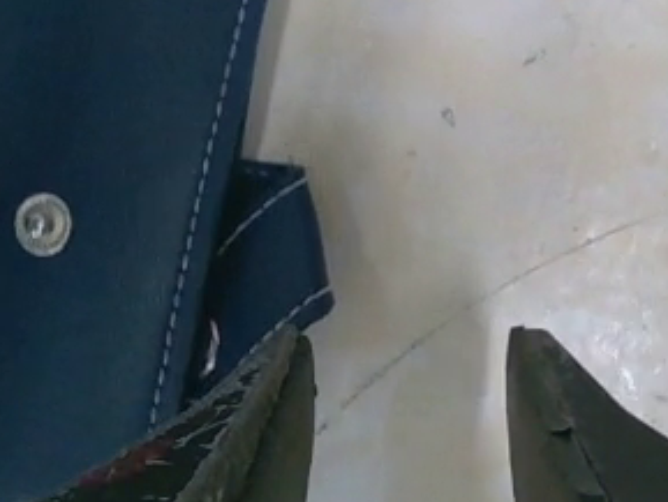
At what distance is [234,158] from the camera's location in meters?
0.161

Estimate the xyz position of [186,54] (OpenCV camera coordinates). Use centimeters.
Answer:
(-2.2, -3.0, 15.6)

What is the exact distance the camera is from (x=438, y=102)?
169mm

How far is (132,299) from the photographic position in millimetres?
156

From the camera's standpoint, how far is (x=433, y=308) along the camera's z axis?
0.171 metres

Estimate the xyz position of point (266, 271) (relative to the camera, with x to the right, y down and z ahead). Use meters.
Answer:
(-0.010, 0.003, 0.161)

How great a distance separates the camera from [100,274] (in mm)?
156

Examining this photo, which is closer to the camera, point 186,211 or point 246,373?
point 246,373

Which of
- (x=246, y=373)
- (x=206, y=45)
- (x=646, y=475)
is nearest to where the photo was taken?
(x=646, y=475)

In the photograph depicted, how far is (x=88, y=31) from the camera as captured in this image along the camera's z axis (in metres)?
0.156

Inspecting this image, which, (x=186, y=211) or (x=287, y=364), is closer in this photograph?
(x=287, y=364)

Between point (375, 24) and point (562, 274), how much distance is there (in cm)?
5.4

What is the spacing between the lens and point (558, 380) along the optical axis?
11.7 cm

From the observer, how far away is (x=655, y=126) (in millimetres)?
169

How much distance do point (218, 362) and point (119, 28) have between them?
5.3cm

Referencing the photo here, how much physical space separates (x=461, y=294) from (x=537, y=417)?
0.202 feet

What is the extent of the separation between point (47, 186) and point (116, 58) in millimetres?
22

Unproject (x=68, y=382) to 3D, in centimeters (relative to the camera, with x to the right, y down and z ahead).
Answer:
(-4.0, 2.0, 15.7)

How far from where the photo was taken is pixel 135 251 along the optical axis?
0.512ft

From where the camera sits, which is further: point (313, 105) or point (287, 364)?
point (313, 105)

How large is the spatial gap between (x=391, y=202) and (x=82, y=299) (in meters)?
0.052

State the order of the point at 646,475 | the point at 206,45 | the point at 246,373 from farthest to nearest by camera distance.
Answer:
the point at 206,45 > the point at 246,373 > the point at 646,475

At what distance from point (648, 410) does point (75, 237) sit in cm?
10.0
